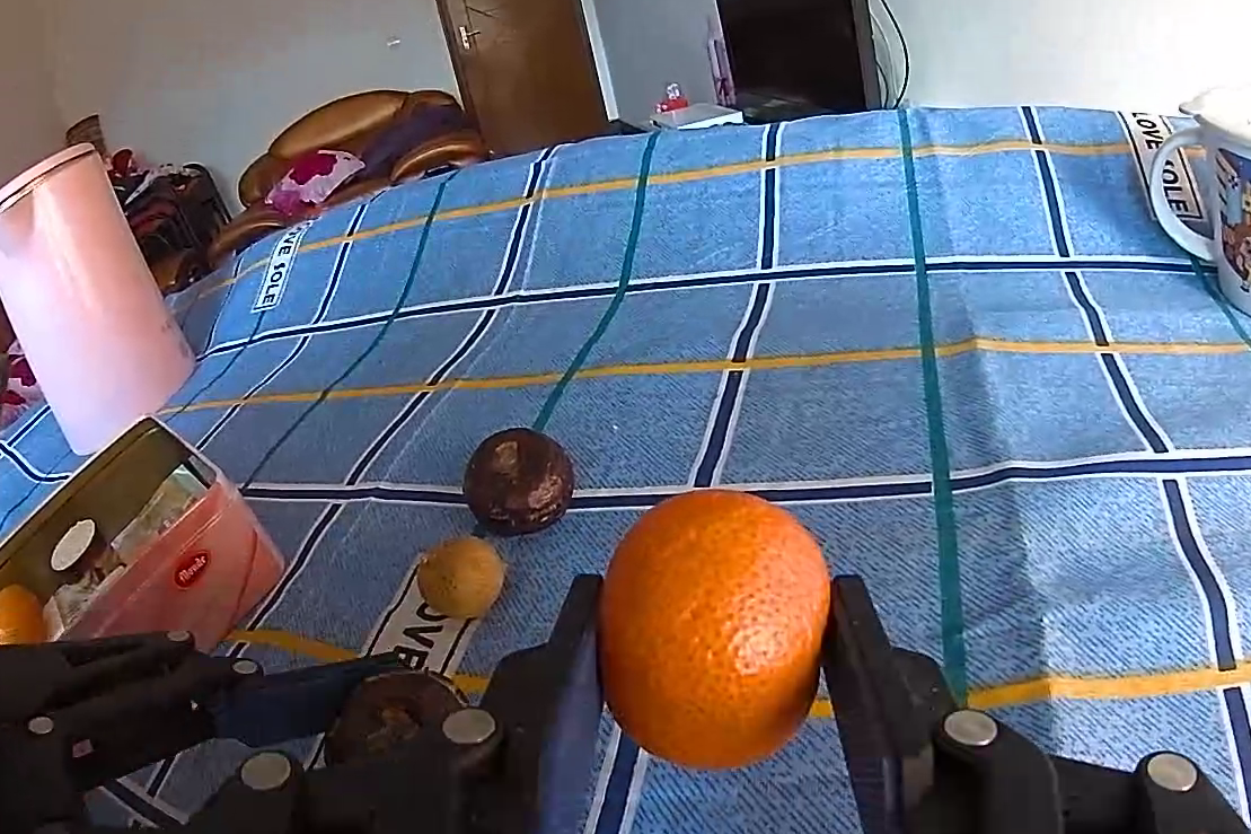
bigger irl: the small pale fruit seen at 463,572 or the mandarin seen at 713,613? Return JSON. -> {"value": "mandarin"}
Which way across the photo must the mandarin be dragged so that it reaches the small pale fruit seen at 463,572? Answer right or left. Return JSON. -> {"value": "left"}
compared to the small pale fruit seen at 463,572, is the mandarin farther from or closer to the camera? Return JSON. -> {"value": "closer"}
